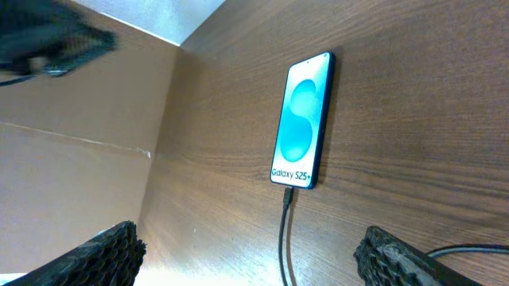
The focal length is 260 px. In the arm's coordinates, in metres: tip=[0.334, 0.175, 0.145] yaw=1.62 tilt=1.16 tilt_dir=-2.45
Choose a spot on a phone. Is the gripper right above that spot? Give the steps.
Phone: at (305, 108)
Going straight down, the gripper lands at: (434, 244)
Error right in the image ≈ -0.100 m
Error up in the image ≈ 0.153 m
Image right, in the arm's axes = (cos(yaw), sin(yaw)) = (cos(1.62), sin(1.62)) = (-0.049, 0.999)
Image up, in the arm's axes = (-sin(yaw), cos(yaw)) = (-0.999, -0.049)
Move = error right × image right + error up × image up = -0.100 × (-0.049, 0.999) + 0.153 × (-0.999, -0.049) = (-0.148, -0.107) m
New position = tip + move = (0.334, 0.175) + (-0.148, -0.107) = (0.186, 0.068) m
Length of the move = √((-0.148)² + (-0.107)²) = 0.183 m
Lined up (within 0.02 m)? 0.183 ≥ 0.02, so no
